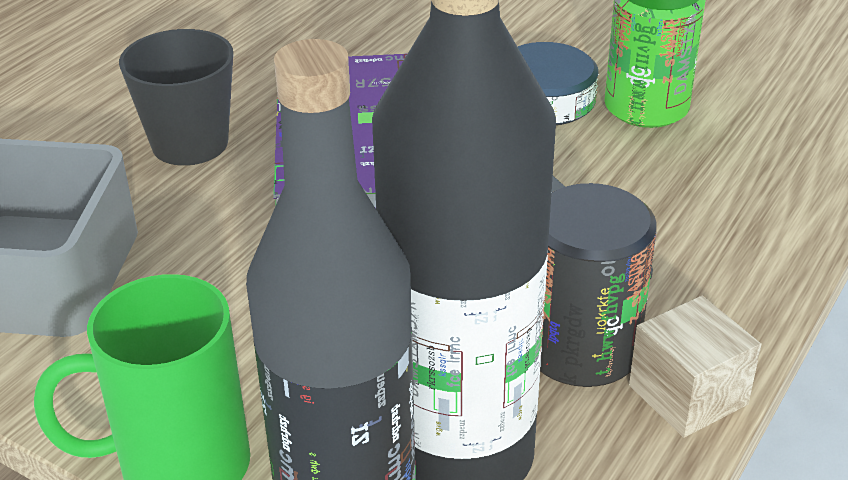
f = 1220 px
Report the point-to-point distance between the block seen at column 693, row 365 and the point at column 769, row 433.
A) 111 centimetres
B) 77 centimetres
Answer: A
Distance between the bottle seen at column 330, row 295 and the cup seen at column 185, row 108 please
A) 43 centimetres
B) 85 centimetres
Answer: A
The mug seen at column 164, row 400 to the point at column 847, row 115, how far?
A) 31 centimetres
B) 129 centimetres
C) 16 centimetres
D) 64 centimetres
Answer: D
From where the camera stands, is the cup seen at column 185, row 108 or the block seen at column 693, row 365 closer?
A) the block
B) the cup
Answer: A
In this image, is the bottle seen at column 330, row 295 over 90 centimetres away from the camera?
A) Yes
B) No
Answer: B
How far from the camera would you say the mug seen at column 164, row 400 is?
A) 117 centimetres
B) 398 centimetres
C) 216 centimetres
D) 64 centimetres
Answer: D
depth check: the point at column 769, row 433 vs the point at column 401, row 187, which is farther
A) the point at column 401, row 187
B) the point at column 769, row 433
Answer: B
